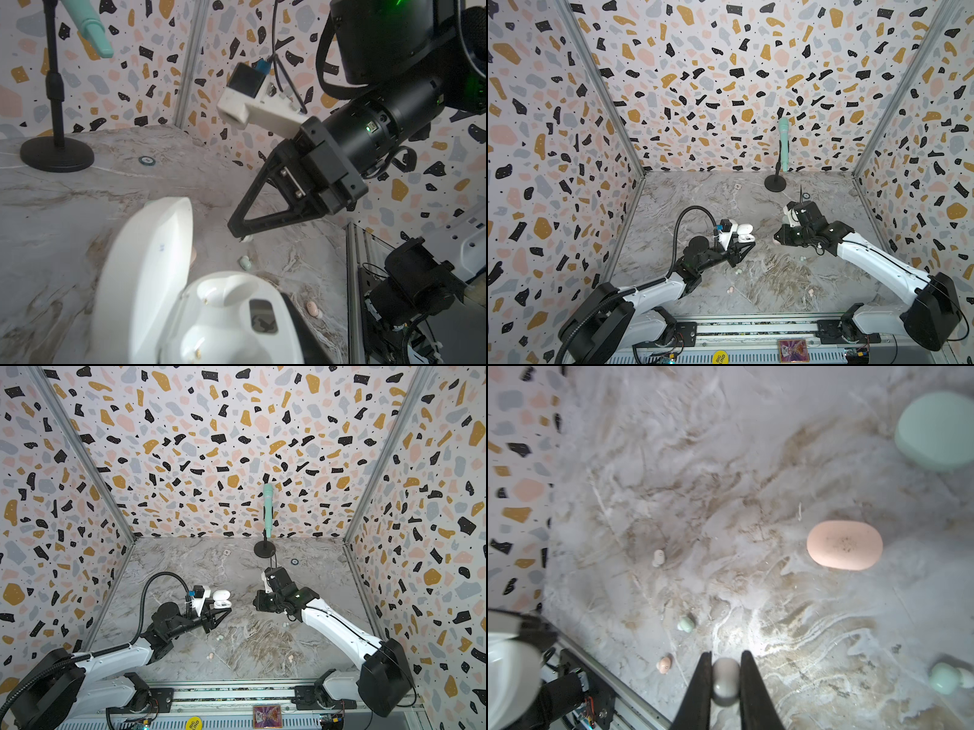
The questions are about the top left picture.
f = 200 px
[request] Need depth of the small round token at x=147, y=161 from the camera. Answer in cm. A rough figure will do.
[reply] Maybe 51 centimetres.
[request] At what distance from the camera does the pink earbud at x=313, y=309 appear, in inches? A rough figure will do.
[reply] Looks like 13 inches.
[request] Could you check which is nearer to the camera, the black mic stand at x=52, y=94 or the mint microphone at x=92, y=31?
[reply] It's the mint microphone.
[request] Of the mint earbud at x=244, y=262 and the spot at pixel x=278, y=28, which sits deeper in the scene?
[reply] I think the spot at pixel x=278, y=28.
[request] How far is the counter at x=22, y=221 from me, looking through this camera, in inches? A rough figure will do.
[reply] About 11 inches from the camera.
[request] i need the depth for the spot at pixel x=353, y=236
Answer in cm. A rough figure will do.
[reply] About 61 centimetres.
